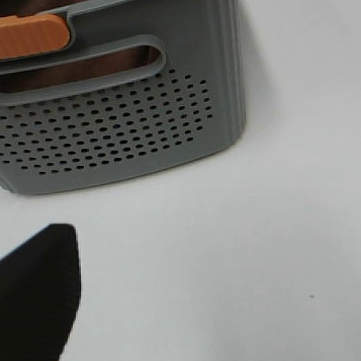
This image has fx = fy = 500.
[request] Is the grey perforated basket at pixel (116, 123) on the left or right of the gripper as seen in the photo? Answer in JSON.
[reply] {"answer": "left"}
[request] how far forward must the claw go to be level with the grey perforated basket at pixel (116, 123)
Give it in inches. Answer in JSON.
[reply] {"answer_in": 9.9}
